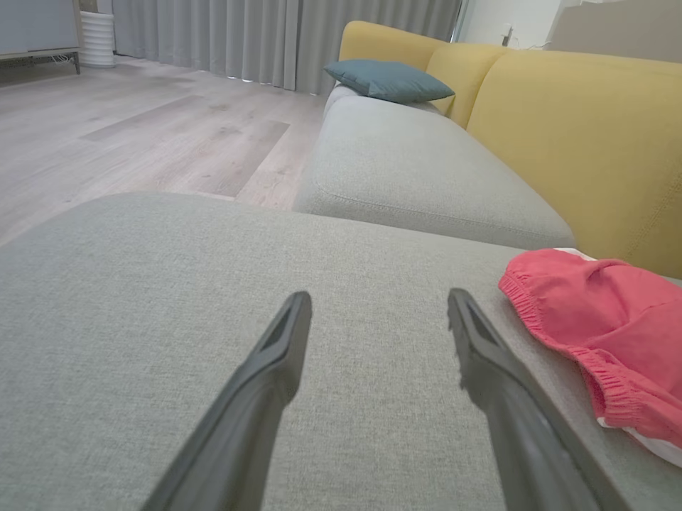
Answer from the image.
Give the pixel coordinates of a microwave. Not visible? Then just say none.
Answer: none
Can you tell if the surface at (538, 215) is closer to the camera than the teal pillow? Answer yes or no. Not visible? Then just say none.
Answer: Yes.
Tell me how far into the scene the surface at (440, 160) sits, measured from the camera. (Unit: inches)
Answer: 30.3 in.
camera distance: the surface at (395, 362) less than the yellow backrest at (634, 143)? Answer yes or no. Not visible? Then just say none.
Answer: Yes.
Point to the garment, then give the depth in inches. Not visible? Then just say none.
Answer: (668, 361), 8.4 in
